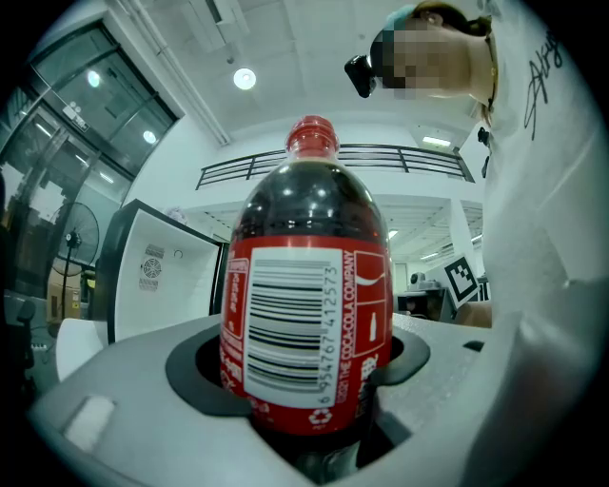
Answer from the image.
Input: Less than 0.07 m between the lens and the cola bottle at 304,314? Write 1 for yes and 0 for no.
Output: 1
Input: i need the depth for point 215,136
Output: About 3.211 m.
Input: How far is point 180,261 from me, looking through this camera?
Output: About 0.579 m.
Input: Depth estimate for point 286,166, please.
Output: About 0.081 m.
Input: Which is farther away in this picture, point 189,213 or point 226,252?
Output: Point 189,213.
